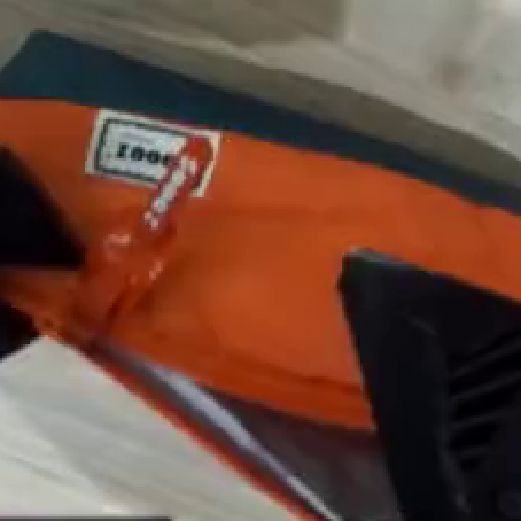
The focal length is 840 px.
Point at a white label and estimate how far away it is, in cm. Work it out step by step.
Pixel: (136, 143)
Edges: (147, 184), (160, 123)
Size in pixels = sqrt((160 - 147)^2 + (184 - 123)^2) = 62 px
Real size ≈ 1.8 cm
Distance from the camera = focal length * real size / size in pixels = 840 * 1.8 / 62 = 24.4 cm
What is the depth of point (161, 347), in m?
0.220
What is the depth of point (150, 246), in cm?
22.2
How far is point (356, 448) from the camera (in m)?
0.240
